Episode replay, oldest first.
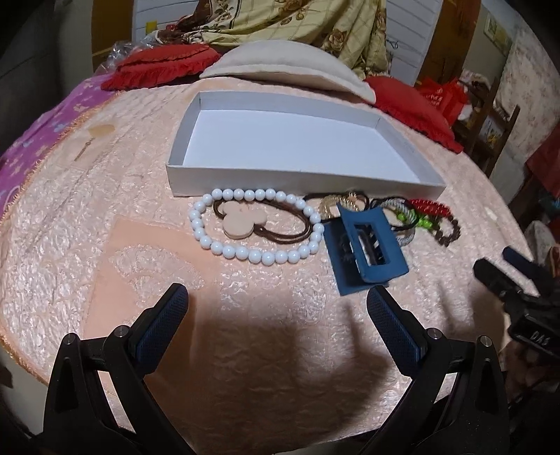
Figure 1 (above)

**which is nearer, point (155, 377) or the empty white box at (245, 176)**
point (155, 377)

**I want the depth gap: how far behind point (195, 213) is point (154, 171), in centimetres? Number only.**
3.0

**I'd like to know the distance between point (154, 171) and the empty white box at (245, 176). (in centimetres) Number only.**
10.4

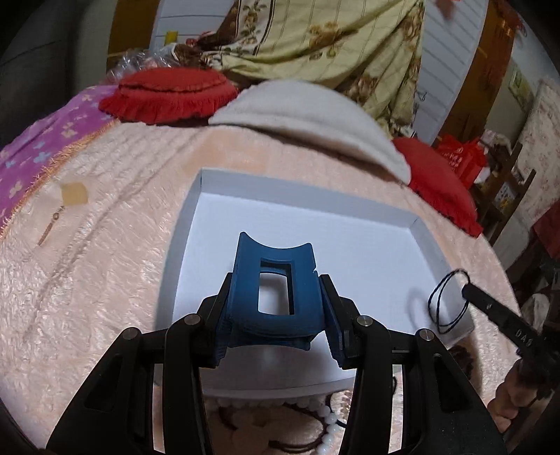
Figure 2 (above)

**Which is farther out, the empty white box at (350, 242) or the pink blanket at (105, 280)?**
empty white box

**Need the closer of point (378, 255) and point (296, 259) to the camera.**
point (296, 259)

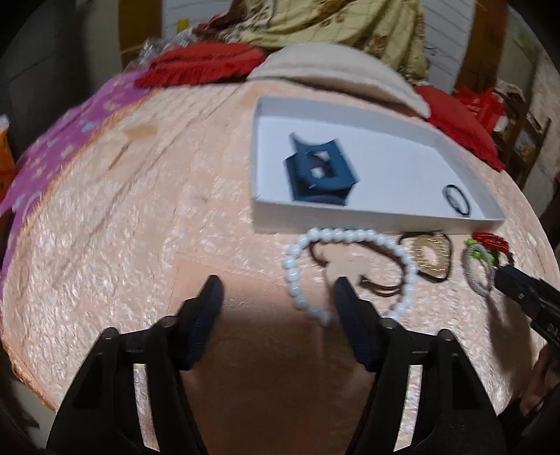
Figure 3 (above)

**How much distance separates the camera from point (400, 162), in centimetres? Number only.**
24.5

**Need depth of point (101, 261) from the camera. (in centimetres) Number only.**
11.9

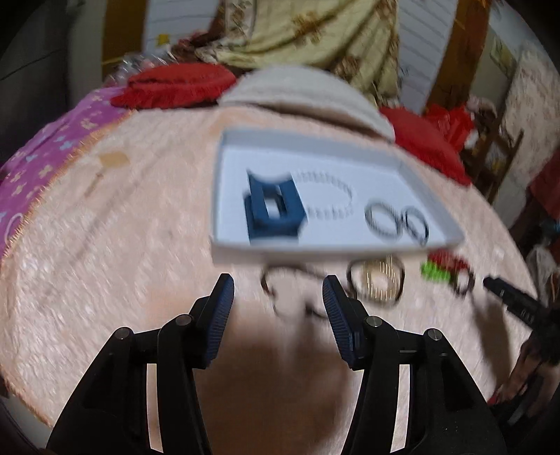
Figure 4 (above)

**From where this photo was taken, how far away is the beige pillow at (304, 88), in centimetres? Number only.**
41.8

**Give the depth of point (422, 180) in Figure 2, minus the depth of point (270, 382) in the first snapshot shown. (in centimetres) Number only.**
35.0

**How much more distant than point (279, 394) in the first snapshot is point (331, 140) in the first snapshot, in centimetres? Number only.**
19.0

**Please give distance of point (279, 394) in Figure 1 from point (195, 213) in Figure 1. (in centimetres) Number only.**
14.0

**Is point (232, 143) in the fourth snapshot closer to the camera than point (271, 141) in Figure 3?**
no

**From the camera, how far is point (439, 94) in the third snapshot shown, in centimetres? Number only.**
43.1

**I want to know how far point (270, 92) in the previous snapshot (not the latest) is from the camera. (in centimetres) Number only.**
33.5

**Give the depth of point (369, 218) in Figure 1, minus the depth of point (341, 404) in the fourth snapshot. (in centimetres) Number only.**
5.5

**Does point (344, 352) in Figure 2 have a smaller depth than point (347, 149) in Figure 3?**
yes

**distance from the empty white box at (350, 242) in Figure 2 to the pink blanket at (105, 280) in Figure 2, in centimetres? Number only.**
26.1

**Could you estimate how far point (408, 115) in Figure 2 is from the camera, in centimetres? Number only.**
83.6

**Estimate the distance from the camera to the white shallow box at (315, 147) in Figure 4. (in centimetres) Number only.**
32.3

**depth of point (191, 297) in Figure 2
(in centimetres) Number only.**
15.4

